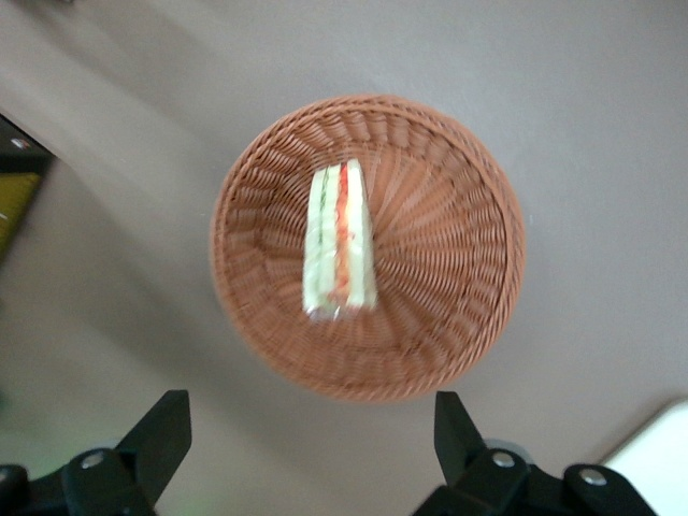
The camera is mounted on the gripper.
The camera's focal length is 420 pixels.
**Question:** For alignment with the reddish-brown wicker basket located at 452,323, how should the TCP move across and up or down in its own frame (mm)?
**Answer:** Right: 119 mm, down: 50 mm

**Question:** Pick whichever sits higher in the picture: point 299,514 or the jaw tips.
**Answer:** The jaw tips

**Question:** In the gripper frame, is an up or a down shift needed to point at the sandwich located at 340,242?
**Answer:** Up

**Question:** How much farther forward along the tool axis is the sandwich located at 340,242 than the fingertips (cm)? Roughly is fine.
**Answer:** Approximately 19 cm

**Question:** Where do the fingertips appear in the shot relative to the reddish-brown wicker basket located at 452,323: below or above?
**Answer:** Below

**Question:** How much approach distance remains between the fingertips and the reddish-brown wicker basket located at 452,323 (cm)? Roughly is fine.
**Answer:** Approximately 25 cm

